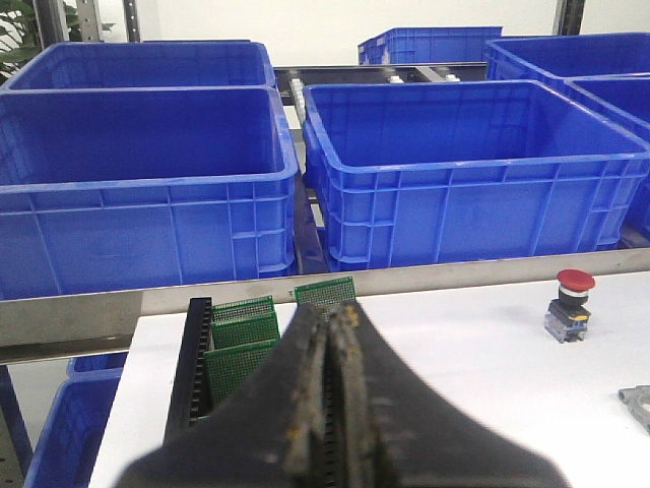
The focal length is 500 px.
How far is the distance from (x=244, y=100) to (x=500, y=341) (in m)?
0.525

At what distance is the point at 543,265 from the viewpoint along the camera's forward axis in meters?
0.685

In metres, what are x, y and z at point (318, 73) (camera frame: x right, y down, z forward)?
(-0.022, -0.428, 1.446)

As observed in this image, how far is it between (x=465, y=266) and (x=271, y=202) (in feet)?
0.911

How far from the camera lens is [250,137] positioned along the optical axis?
2.759ft

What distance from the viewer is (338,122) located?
848 mm

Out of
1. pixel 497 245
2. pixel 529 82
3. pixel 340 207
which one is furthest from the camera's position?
pixel 529 82

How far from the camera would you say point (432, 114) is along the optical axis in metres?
0.869

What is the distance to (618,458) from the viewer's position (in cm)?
41.6

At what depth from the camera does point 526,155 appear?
35.71 inches

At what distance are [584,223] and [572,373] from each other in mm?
239

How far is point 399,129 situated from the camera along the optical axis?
2.861 ft

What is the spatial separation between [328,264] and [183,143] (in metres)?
0.349

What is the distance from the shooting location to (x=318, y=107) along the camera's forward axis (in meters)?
0.831

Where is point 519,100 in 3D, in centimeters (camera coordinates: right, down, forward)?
(34.1, -21.3, 88.2)

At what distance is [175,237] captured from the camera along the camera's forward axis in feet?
1.907

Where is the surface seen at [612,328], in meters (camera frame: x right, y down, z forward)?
(0.329, 0.123, 0.576)

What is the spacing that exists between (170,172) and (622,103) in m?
0.828

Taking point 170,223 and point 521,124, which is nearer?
point 170,223

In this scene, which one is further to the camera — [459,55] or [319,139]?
[459,55]

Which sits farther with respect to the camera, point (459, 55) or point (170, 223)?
point (459, 55)

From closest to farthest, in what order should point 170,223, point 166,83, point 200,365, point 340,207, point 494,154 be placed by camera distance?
point 200,365
point 170,223
point 340,207
point 494,154
point 166,83

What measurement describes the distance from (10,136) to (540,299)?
79.8 centimetres
